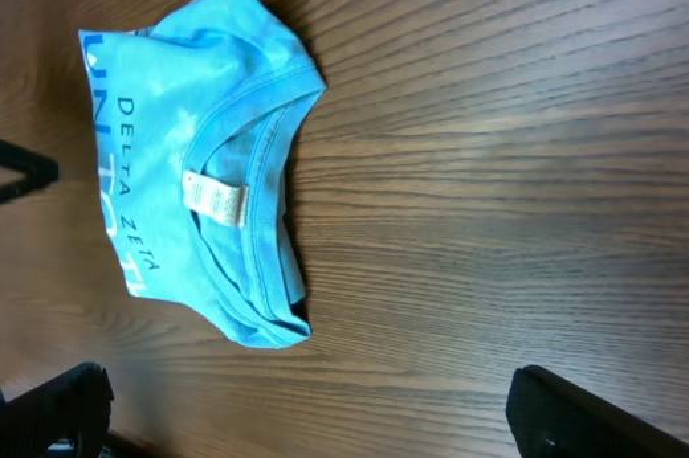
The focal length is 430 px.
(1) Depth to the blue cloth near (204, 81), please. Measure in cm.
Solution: 27.3cm
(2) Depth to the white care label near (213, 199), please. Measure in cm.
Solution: 28.2cm
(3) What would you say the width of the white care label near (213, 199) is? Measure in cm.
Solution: 2.5cm
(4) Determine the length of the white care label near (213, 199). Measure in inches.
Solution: 1.7in
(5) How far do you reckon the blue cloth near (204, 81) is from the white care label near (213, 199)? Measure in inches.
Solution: 3.0in
